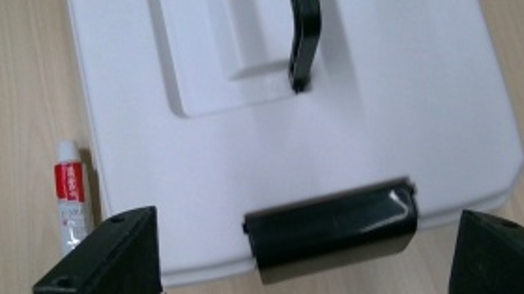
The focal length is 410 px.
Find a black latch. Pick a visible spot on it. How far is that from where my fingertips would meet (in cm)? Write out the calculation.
Where the fingertips would meet: at (297, 223), depth: about 11.2 cm
Black latch: at (330, 229), depth: about 16.2 cm
Ahead = object depth - fingertip depth = 16.2 - 11.2 = 5.0 cm
Right of the fingertips: about 1.7 cm
Down from the fingertips: about 0.5 cm
Distance = sqrt(ahead^2 + right^2 + down^2) = sqrt(5.0^2 + 1.7^2 + 0.5^2) = 5.3 cm
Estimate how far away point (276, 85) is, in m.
0.175
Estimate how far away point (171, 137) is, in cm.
16.6
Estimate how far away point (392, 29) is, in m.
0.175
